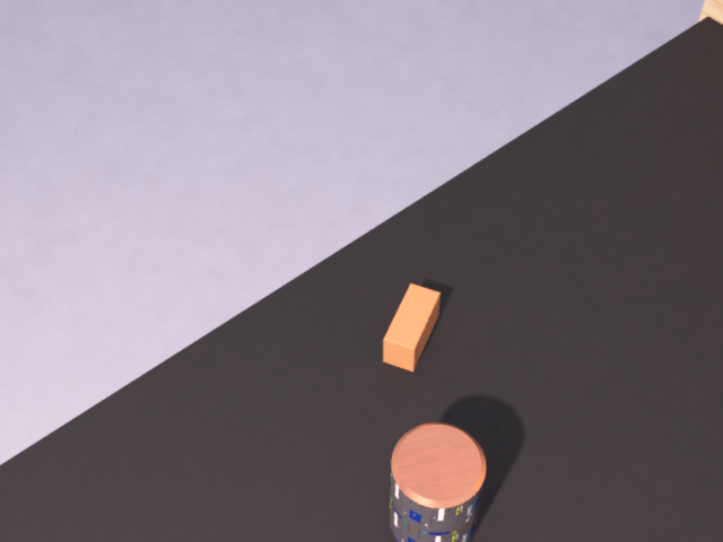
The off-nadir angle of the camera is 39 degrees.
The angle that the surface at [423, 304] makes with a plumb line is 90 degrees.
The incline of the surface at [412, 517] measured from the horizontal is 90 degrees.
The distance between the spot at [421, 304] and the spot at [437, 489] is 24.1 centimeters.
